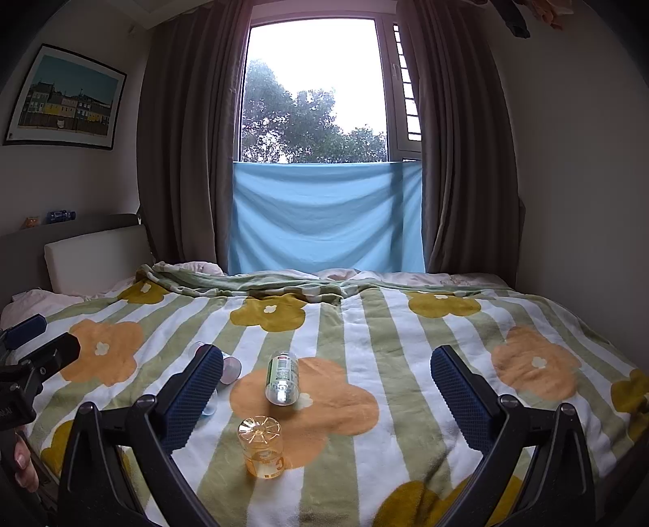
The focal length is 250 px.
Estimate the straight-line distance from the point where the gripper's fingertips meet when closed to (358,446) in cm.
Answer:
27.7

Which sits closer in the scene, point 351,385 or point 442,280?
point 351,385

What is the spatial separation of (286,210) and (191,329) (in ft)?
2.70

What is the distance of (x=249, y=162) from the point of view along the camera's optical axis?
119.7 cm

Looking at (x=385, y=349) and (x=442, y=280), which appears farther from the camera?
(x=442, y=280)

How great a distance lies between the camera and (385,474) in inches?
9.52

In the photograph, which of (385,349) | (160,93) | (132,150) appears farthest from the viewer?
(132,150)

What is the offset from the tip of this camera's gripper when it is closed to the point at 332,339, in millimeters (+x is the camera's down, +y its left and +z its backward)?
(120, -19, -489)

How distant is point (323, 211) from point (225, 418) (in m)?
1.09

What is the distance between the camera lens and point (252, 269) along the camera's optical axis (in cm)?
131.9

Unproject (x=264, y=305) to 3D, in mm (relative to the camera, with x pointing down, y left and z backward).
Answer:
(91, 194, -789)

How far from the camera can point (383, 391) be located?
423 millimetres

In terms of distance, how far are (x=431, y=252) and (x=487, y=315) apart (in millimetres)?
618

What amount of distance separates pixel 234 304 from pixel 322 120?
1042 millimetres

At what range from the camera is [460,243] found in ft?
3.63

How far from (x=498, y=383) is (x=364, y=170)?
1.14m

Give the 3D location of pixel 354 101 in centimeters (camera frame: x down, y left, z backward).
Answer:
(-96.2, -16.6, -111.1)

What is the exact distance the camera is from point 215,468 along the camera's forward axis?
24.8 cm

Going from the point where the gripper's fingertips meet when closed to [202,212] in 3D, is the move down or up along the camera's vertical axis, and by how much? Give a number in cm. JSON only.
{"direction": "up", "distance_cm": 34.7}

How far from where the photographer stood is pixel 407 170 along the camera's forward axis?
1.19 metres

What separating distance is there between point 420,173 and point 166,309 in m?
1.31

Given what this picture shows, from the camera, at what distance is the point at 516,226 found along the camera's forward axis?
100.4 centimetres

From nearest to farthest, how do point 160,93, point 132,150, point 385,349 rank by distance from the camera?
point 385,349, point 160,93, point 132,150

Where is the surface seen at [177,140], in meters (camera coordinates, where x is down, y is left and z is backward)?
(-0.688, 0.736, -0.955)

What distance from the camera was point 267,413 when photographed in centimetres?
37.4

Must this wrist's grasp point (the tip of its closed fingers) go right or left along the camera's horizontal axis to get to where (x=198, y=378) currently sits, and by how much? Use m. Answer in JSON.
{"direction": "left", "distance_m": 0.052}
